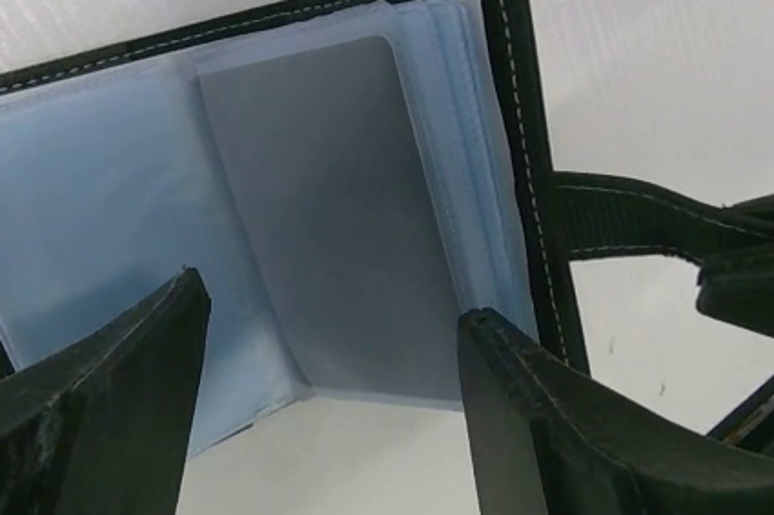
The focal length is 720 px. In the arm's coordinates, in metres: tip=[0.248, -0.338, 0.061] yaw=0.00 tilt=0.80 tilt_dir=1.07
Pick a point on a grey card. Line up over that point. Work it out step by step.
Grey card: pixel (321, 208)
Spot straight below the gripper: (288, 294)
Gap right in the image ≈ 0.003 m
Gap up in the image ≈ 0.022 m
Image right, in the arm's axes = (cos(yaw), sin(yaw)) = (cos(0.00), sin(0.00)) = (1.000, 0.000)
Image up, in the arm's axes = (-sin(yaw), cos(yaw)) = (0.000, 1.000)
Move = gap right * image right + gap up * image up = 0.003 * (1.000, 0.000) + 0.022 * (0.000, 1.000) = (0.003, 0.022) m
New position = tip + move = (0.248, -0.338) + (0.003, 0.022) = (0.251, -0.316) m
Distance to move = sqrt(0.003^2 + 0.022^2) = 0.022 m
Already lined up (within 0.02 m)? 0.022 >= 0.02, so no
